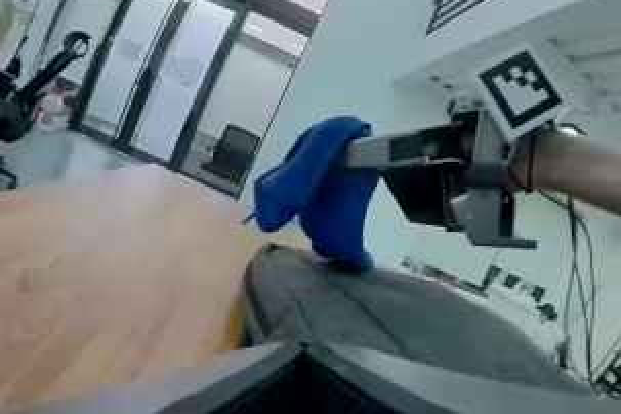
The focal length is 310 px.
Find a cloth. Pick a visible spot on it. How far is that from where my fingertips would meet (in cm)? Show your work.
Where the fingertips would meet: at (321, 330), depth ≈ 11.0 cm
Cloth: at (322, 183), depth ≈ 29.4 cm
Forward = object depth − fingertip depth = 29.4 − 11.0 = 18.4 cm
Right of the fingertips ≈ 1.4 cm
Down from the fingertips ≈ -5.8 cm
Straight-line distance = √(forward² + right² + down²) = √(18.4² + 1.4² + (-5.8)²) = 19.3 cm
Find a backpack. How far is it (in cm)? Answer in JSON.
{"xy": [429, 314], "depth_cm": 23.1}
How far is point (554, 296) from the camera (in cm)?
474.6
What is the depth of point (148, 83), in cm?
384.2
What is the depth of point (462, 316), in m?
0.244
